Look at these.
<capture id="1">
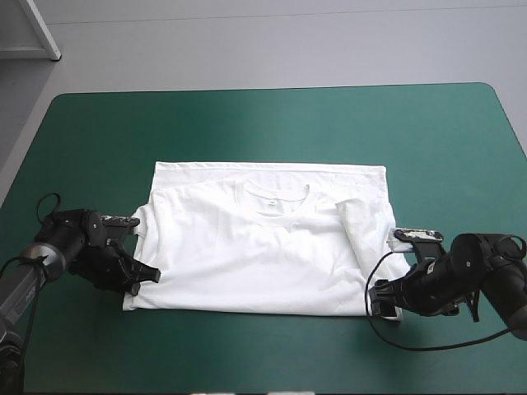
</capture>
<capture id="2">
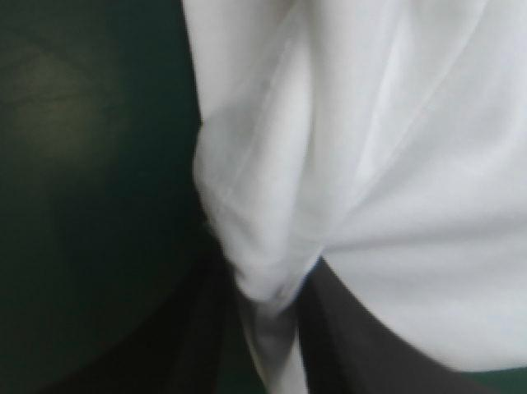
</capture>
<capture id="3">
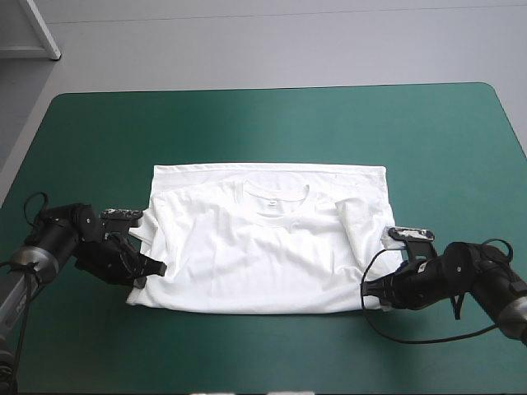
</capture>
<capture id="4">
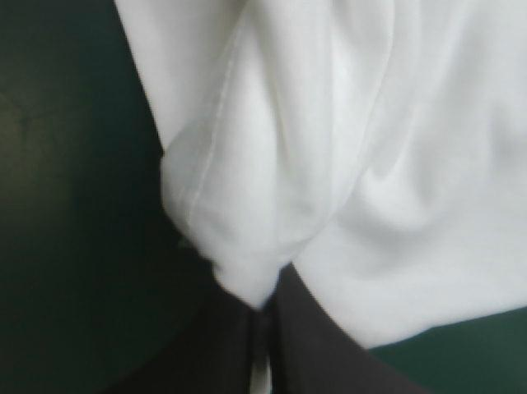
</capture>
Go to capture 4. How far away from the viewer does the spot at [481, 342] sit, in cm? The spot at [481, 342] sits about 17.5 centimeters away.
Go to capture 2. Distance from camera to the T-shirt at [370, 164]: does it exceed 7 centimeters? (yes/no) Yes.
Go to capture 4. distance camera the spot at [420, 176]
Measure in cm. Estimated at 14.8 centimeters.
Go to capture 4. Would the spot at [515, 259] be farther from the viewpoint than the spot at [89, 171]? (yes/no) Yes.
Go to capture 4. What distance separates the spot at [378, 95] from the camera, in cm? Roughly 13.8 centimeters from the viewpoint.
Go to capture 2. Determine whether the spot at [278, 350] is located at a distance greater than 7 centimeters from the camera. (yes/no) Yes.
